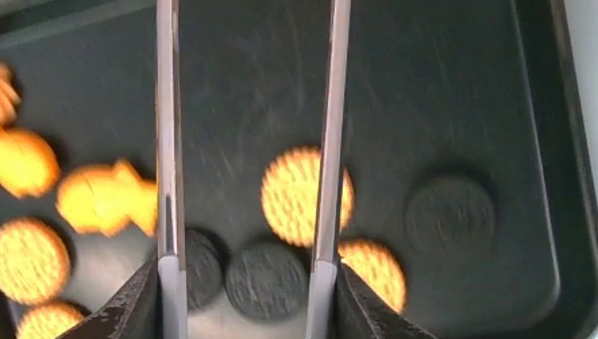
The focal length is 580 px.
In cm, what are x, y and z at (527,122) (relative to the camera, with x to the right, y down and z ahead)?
(11.3, -2.3, 30.2)

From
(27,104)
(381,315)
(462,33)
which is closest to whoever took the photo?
(381,315)

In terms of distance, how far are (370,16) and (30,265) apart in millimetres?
233

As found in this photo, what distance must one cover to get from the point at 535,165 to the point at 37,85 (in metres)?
0.273

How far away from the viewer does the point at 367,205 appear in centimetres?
31.2

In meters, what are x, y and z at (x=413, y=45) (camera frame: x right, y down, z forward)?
(0.057, -0.062, 0.304)

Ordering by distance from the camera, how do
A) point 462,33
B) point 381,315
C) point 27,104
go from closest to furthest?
point 381,315
point 462,33
point 27,104

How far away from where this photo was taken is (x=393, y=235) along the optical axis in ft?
1.023

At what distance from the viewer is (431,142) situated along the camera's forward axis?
30.7 centimetres

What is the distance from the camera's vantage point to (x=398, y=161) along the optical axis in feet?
1.014

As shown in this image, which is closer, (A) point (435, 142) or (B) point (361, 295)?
(B) point (361, 295)

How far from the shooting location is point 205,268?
312mm

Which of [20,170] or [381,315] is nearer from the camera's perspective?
[381,315]

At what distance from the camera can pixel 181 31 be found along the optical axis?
0.315 metres

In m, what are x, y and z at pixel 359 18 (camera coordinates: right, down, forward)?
(0.030, -0.077, 0.306)

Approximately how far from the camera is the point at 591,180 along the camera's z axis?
0.279 metres

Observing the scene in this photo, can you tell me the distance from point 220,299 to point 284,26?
152 mm

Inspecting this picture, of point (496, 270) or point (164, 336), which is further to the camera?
point (496, 270)

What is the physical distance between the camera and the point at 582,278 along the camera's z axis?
0.290m

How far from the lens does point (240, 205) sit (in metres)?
0.318

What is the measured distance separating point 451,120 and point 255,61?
106mm

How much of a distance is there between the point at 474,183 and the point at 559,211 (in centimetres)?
4.3

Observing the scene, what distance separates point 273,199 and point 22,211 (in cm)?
15.0
